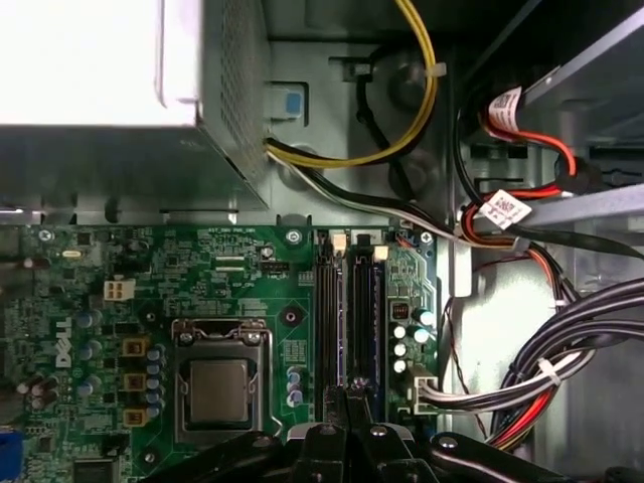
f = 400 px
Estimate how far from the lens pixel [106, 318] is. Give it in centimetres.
Close to 21.2 cm.
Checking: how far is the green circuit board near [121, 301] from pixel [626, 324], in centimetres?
Roughly 23.2 cm in a straight line.
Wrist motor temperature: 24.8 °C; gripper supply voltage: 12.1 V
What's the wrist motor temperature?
The wrist motor temperature is 24.8 °C.
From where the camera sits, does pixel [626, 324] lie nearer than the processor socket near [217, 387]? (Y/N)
Y
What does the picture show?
It shows the inside of an open computer case, with a green Dell motherboard, a metal box at the upper left, bundles of cables on the right, and a black gripper at the bottom edge.
